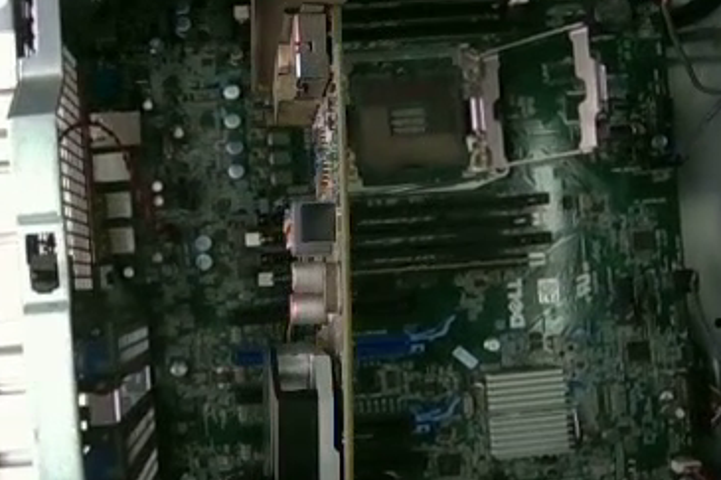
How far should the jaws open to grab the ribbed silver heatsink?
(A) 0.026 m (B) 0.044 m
B
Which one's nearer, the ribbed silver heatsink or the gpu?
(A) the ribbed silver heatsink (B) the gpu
B
